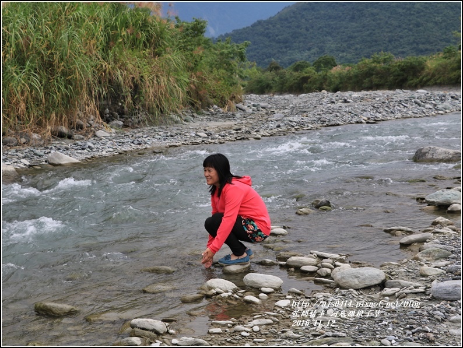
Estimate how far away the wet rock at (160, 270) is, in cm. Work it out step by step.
Opposite edges: (142, 269), (175, 270)
Actual size ~ 28.4 cm
Apparent size = sqrt((175 - 142)**2 + (270 - 269)**2) = 33 px
Focal length ~ 470 px
Depth = focal length * actual size / apparent size = 470 * 28.4 / 33 = 404.5 cm
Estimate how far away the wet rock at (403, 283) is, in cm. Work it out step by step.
Opposite edges: (384, 283), (422, 286)
Actual size ~ 26.5 cm
Apparent size = sqrt((422 - 384)**2 + (286 - 283)**2) = 38 px
Depth = focal length * actual size / apparent size = 470 * 26.5 / 38 = 327.8 cm
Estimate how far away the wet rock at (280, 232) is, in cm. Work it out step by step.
Opposite edges: (270, 232), (287, 232)
Actual size ~ 17.6 cm
Apparent size = 287 - 270 = 17 px
Depth = focal length * actual size / apparent size = 470 * 17.6 / 17 = 486.6 cm
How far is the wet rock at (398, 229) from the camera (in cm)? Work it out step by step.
Opposite edges: (382, 230), (413, 230)
Actual size ~ 29.8 cm
Apparent size = 413 - 382 = 31 px
Depth = focal length * actual size / apparent size = 470 * 29.8 / 31 = 451.8 cm
